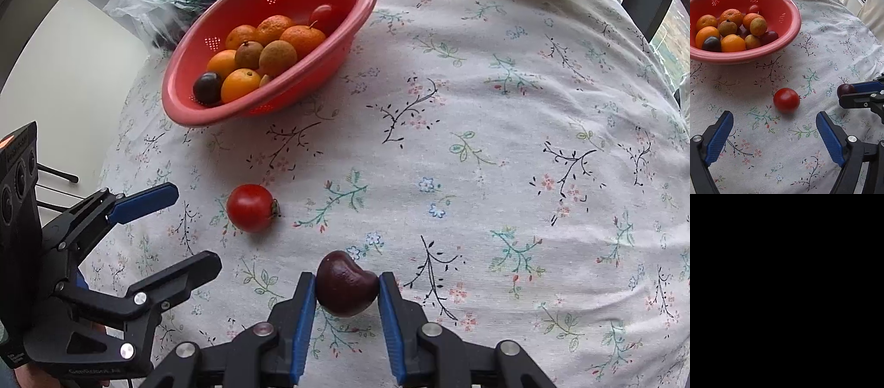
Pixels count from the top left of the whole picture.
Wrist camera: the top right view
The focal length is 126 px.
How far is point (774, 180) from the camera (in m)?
0.116
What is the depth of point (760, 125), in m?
0.146
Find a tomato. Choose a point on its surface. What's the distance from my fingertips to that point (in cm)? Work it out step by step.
Where the fingertips would meet: at (774, 112), depth ≈ 13.1 cm
Tomato: at (786, 100), depth ≈ 14.3 cm
Ahead = object depth - fingertip depth = 14.3 - 13.1 = 1.2 cm
Right of the fingertips ≈ 1.5 cm
Down from the fingertips ≈ -1.1 cm
Distance = √(ahead² + right² + down²) = √(1.2² + 1.5² + (-1.1)²) = 2.2 cm
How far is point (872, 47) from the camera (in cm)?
28.8
